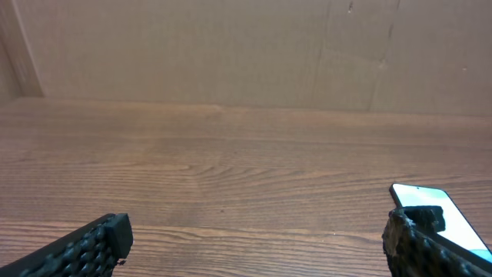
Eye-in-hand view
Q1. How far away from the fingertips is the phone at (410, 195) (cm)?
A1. 34.6

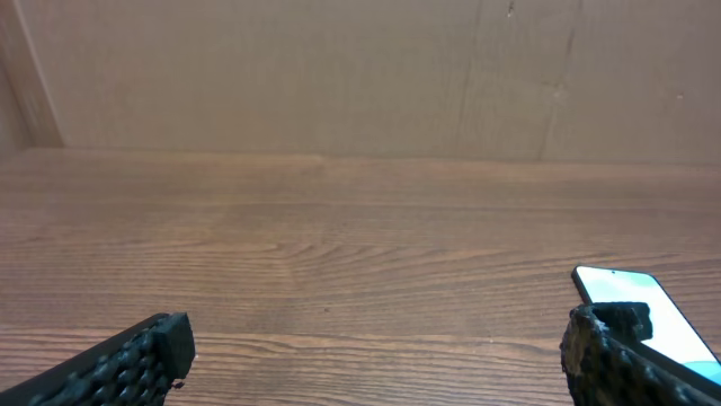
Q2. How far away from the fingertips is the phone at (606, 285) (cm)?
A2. 34.6

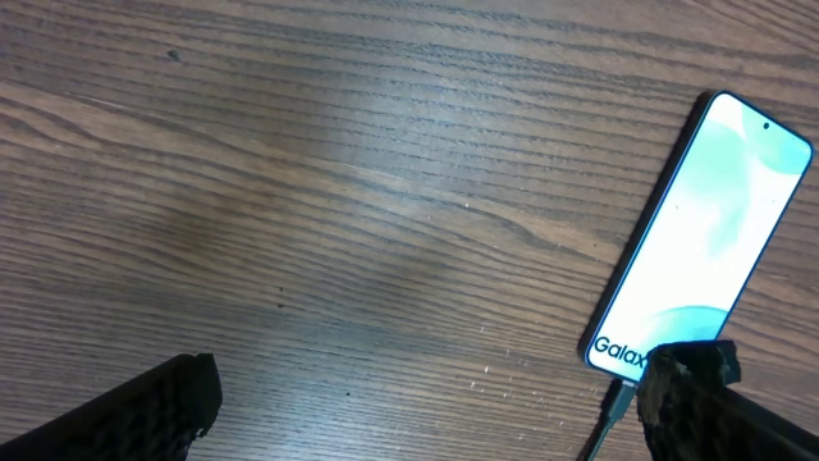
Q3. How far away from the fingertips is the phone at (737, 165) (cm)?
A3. 22.2

